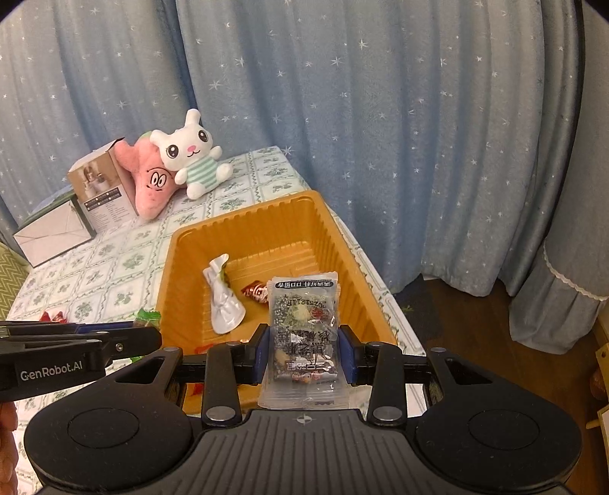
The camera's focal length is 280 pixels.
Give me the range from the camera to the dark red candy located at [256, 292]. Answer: 33.1 cm.
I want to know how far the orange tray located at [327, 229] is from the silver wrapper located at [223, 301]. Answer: 14.7 cm.
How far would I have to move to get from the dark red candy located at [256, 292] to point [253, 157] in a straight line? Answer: 49.0 cm.
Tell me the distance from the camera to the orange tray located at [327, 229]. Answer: 31.9 cm.
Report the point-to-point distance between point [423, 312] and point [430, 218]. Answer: 40.2 cm.
